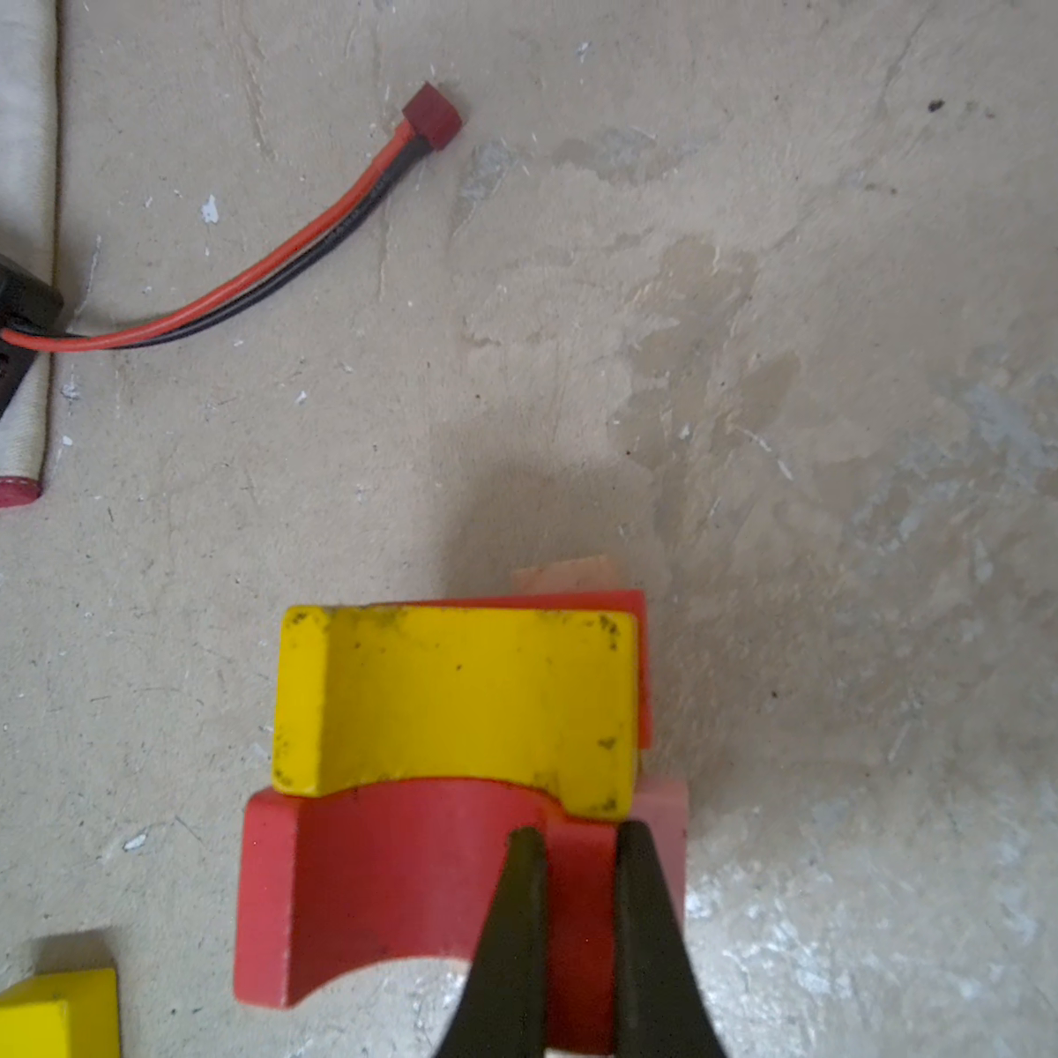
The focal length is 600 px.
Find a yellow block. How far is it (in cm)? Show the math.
Position in the image: (419, 692)
Edges: (277, 702), (637, 717)
Size in the image = √((637 - 277)² + (717 - 702)²) = 360 px
Actual size ≈ 5.8 cm
Distance = focal length · actual size / size in the image = 600 · 5.8 / 360 = 9.7 cm
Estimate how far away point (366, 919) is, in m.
0.10
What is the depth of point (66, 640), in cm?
17.4
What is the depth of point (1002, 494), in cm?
13.7
